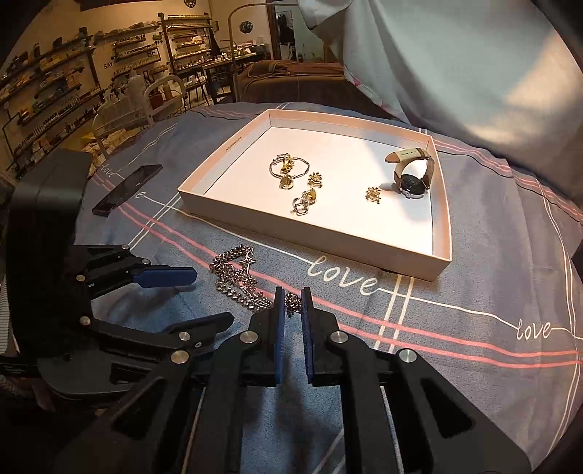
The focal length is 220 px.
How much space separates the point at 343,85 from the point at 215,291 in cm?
112.7

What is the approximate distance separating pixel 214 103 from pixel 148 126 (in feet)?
9.086

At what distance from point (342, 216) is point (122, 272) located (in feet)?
0.721

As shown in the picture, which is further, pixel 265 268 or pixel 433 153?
pixel 433 153

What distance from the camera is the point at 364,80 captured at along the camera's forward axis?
1.417 ft

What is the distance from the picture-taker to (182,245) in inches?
9.32

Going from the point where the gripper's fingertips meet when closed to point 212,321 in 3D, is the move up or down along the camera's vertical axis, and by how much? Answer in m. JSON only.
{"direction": "down", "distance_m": 0.024}

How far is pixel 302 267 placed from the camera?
205 millimetres

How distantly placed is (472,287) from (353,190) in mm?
180

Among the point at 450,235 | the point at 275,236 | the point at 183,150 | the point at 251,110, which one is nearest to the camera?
the point at 450,235

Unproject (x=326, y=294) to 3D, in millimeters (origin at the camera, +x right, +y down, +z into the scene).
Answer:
(31, 51, 190)

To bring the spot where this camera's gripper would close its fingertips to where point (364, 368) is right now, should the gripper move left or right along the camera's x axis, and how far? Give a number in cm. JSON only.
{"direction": "right", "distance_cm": 2.3}

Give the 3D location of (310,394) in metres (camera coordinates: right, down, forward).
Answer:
(0.014, 0.116, 0.133)

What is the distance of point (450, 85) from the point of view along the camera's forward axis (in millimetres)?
284

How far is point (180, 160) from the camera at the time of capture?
375 mm

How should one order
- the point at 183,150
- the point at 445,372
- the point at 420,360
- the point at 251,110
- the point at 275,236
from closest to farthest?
the point at 420,360 → the point at 445,372 → the point at 275,236 → the point at 183,150 → the point at 251,110

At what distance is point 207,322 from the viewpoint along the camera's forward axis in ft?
0.455

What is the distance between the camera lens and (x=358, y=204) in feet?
0.822

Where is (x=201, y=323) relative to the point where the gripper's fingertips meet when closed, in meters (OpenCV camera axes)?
(-0.061, 0.022, 0.005)

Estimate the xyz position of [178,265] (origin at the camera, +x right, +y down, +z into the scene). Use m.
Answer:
(-0.119, 0.032, 0.217)

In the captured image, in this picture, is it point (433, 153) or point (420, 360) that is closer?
point (420, 360)

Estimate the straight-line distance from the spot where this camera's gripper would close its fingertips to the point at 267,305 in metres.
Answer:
0.064

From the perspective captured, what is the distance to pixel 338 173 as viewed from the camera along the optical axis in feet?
0.947

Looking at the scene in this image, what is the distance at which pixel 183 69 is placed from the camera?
293.7 cm

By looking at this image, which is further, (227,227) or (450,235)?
(227,227)

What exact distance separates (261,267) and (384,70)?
0.532 metres
